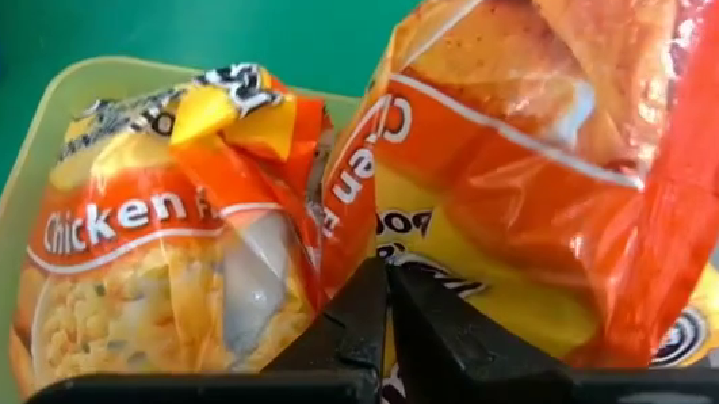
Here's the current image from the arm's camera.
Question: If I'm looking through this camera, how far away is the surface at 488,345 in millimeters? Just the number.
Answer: 66

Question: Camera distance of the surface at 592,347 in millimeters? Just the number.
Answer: 88

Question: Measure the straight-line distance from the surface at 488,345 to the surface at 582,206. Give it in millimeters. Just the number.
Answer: 36

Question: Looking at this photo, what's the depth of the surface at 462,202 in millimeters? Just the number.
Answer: 92

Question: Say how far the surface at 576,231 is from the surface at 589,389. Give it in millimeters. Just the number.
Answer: 54

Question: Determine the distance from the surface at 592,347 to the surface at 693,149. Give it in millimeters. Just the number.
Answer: 45

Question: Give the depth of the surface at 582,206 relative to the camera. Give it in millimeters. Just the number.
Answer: 85

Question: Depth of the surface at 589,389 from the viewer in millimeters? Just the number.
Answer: 36

